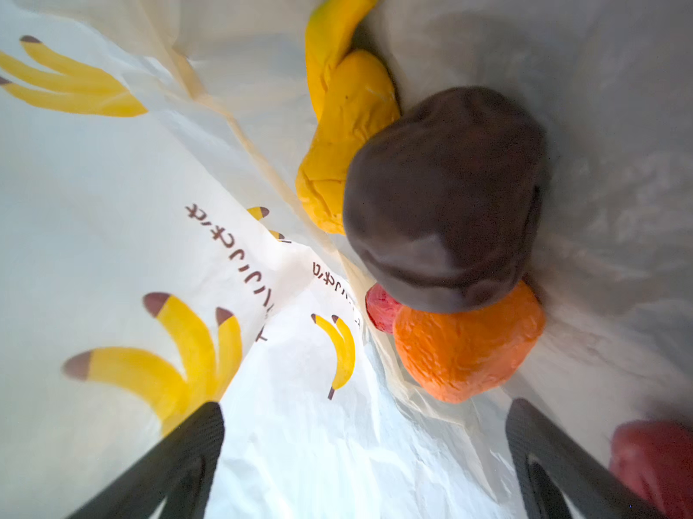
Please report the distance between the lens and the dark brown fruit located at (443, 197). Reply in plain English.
From the viewpoint of this photo, the dark brown fruit located at (443, 197) is 0.068 m away.
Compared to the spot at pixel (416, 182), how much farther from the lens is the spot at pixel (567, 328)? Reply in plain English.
The difference in camera distance, the spot at pixel (567, 328) minus the spot at pixel (416, 182), is 0.030 m.
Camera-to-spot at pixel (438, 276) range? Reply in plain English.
The z-distance from the camera to the spot at pixel (438, 276) is 0.075 m.
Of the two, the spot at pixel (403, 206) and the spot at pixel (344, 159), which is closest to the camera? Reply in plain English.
Between the spot at pixel (403, 206) and the spot at pixel (344, 159), the one that comes first in depth is the spot at pixel (403, 206).
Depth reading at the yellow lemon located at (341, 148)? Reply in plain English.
Seen from the camera, the yellow lemon located at (341, 148) lies at a depth of 0.127 m.
